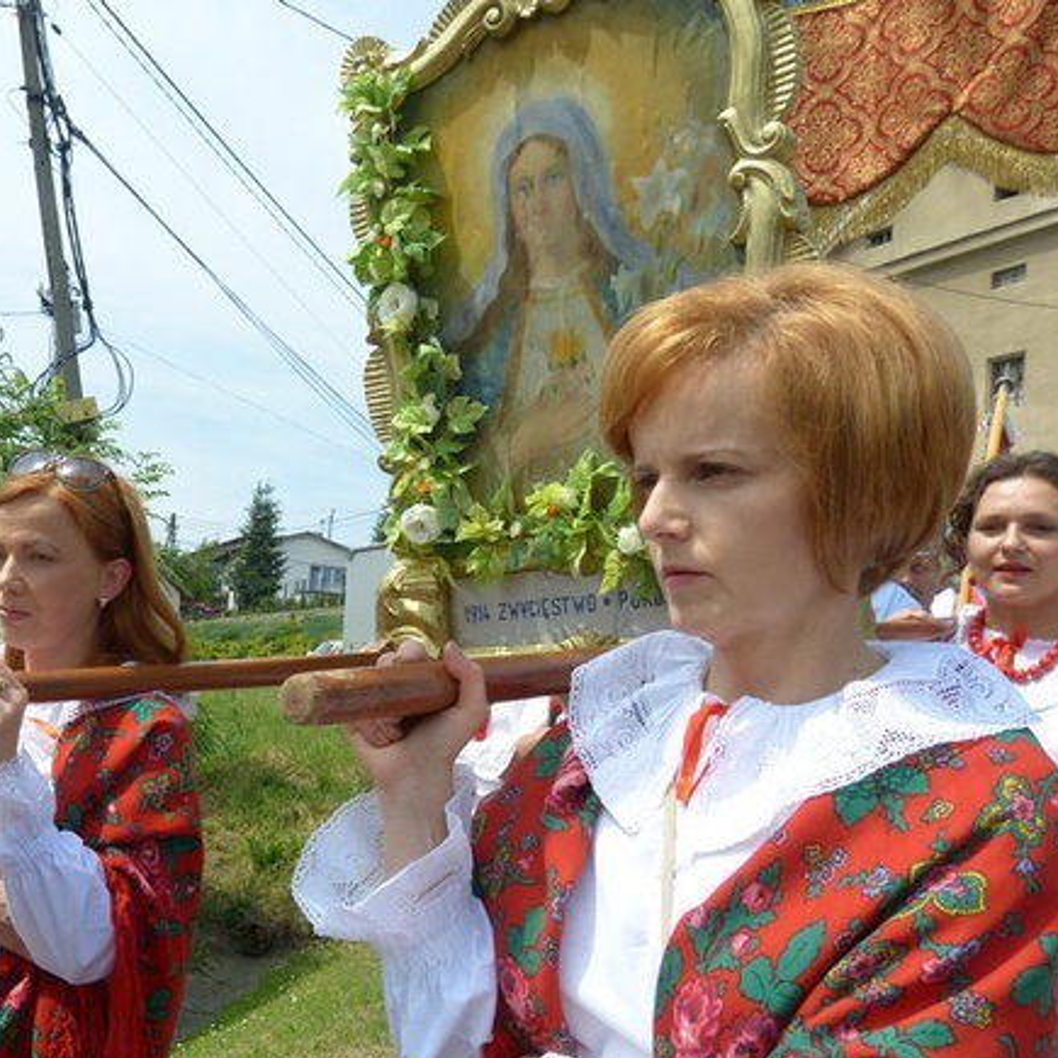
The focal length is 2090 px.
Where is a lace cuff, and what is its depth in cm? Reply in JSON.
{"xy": [366, 888], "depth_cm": 150.6}
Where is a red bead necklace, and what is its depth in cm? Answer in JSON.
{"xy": [1020, 638], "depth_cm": 238.5}
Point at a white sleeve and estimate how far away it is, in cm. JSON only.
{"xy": [412, 942], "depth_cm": 144.0}
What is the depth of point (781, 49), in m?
1.846
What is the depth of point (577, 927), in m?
1.426
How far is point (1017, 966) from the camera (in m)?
1.235
